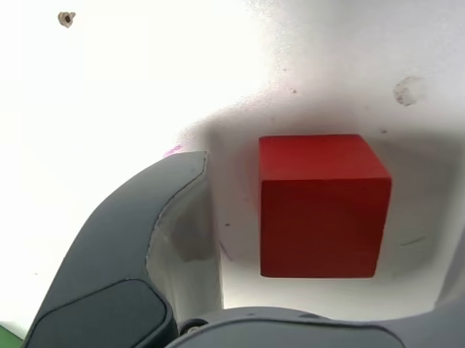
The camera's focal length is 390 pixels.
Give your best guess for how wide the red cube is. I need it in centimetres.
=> Roughly 4.0 centimeters.
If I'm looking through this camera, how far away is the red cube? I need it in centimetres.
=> Roughly 12.3 centimeters.
